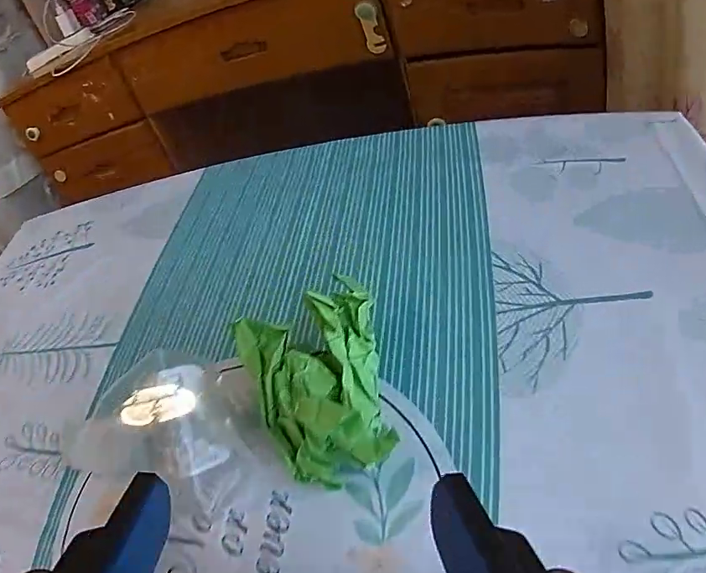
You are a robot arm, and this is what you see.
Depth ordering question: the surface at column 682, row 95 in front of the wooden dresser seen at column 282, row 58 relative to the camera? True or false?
true
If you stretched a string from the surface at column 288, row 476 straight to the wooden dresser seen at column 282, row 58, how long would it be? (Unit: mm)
762mm
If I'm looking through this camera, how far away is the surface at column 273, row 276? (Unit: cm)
31.1cm
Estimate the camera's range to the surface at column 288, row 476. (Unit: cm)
21.5cm
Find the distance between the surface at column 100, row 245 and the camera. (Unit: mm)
401mm
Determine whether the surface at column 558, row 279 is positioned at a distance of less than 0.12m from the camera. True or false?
false
